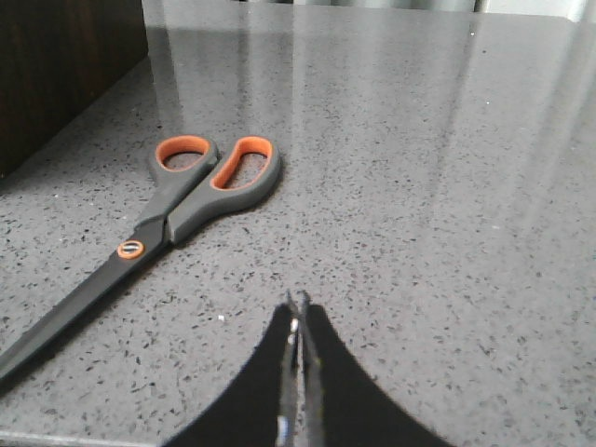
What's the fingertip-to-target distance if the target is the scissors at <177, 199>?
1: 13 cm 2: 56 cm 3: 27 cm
1
